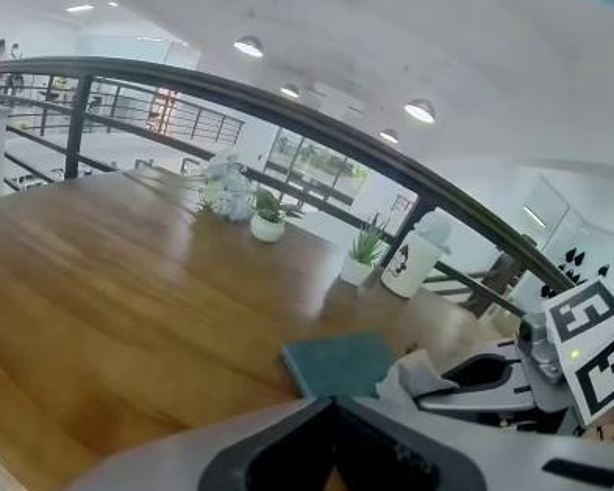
**Find a notebook. Give the pixel, then the depth in m.**
(338, 363), 0.214 meters

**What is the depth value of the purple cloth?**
I can't tell, because I don't see any purple cloth.

**Locate the cloth and estimate the distance from the camera (m).**
(414, 376), 0.170 meters

